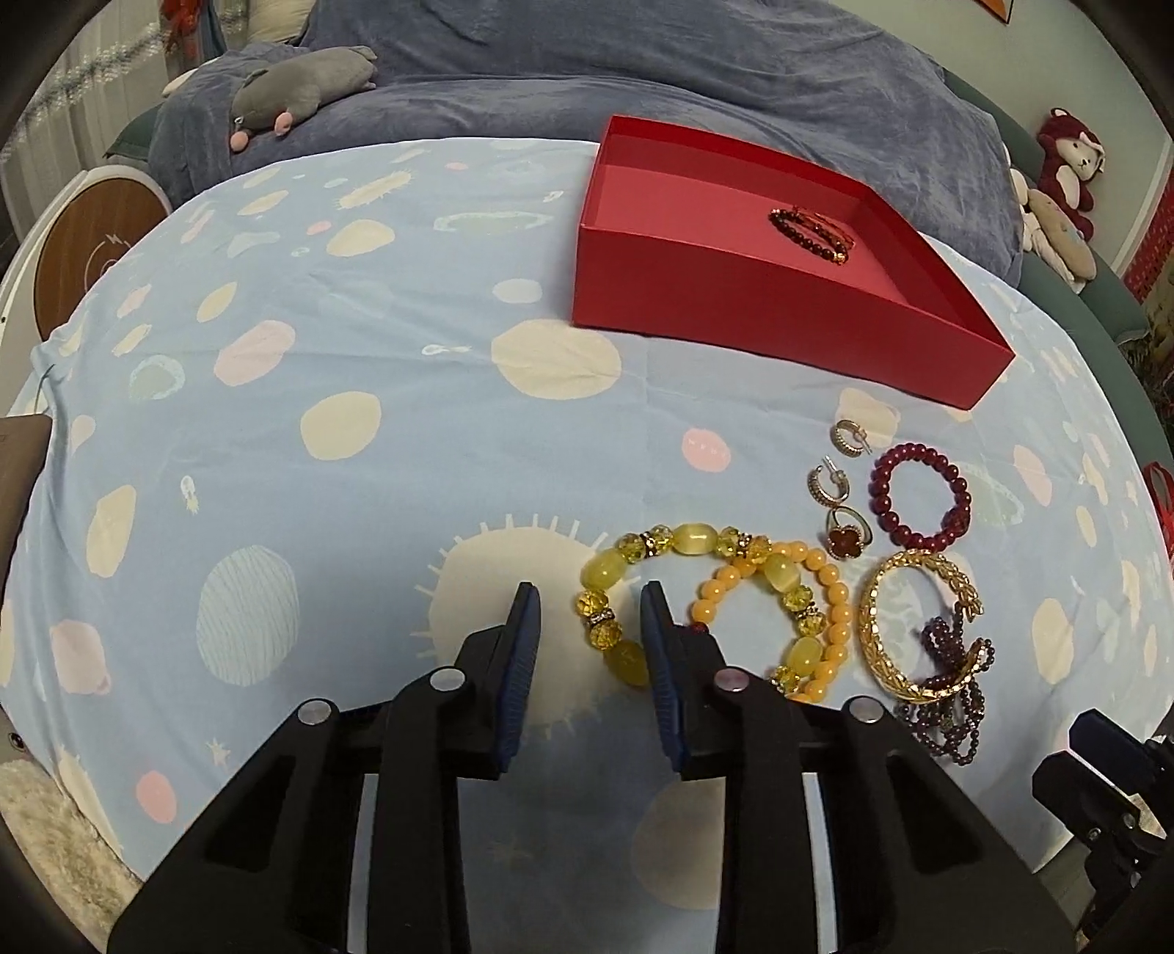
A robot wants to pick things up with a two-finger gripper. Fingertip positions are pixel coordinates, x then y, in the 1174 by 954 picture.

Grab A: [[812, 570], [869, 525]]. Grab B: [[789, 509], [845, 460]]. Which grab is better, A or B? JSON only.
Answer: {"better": "A", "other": "misses"}

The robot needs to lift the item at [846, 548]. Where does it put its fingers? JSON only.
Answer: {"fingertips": [[827, 562], [856, 523]]}

